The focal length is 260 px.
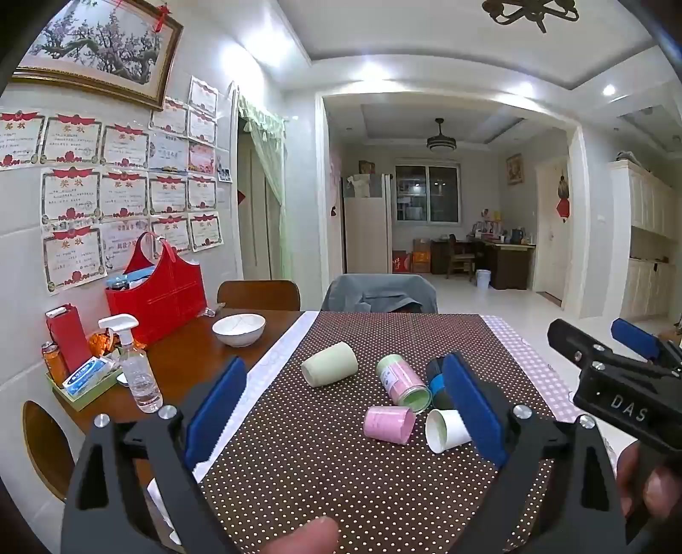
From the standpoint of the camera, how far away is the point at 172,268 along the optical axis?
81.8cm

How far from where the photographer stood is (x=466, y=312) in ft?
9.315

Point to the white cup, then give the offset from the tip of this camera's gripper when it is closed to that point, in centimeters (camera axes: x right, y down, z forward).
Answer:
(445, 430), offset (15.9, 19.0, 20.9)

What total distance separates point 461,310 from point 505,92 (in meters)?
2.633

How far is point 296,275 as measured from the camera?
2684 millimetres

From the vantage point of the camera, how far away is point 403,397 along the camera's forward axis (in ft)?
1.371

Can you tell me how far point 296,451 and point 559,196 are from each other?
4.348 metres

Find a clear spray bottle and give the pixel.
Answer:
[138,366]

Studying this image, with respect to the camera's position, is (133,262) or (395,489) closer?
(395,489)

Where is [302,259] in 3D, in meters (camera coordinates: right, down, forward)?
(-0.412, -0.260, 2.637)

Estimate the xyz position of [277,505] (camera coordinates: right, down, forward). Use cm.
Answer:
(-8.8, 29.5, 25.0)

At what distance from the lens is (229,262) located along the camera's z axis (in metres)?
1.573

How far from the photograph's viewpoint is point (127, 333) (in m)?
0.377

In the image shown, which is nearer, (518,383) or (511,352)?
(518,383)

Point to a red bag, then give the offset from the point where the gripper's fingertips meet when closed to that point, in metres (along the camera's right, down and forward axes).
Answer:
(160, 289), offset (-0.639, -0.019, 0.626)

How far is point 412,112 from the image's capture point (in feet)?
10.399

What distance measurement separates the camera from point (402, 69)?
6.017 feet

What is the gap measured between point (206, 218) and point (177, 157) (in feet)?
1.321

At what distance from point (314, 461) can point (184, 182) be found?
1.331 m

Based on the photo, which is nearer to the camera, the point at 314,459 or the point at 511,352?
the point at 314,459
